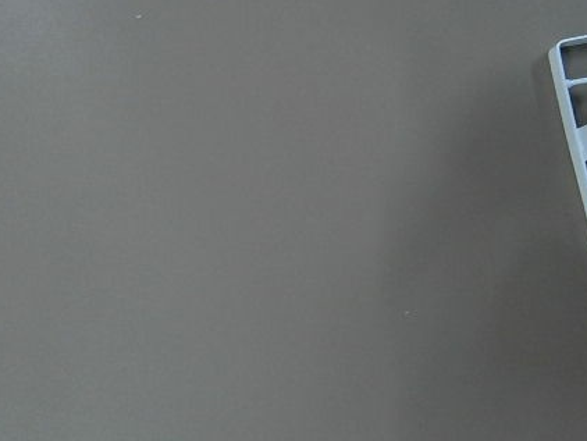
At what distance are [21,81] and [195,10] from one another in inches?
4.89

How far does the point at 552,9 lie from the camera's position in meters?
0.416

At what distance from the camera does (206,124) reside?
16.20 inches

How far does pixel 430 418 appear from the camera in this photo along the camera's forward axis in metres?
0.397

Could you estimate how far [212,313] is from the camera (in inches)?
15.68

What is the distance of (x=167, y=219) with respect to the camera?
15.85 inches

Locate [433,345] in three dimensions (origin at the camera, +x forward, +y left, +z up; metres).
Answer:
(0.400, -0.084, -0.075)

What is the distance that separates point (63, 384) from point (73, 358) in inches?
0.67

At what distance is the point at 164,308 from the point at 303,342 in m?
0.088

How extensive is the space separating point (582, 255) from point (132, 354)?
0.915ft

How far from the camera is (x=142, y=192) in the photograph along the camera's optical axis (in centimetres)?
40.4

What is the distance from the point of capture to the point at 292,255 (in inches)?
15.80

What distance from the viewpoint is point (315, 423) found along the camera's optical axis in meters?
0.395

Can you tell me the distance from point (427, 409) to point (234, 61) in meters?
0.246

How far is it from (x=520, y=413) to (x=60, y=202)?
309 mm

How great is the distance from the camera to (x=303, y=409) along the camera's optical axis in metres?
0.395

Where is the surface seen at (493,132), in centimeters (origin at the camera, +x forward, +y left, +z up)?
(41.1, -12.4, 5.5)

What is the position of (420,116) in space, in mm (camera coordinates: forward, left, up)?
(412, -80, 66)
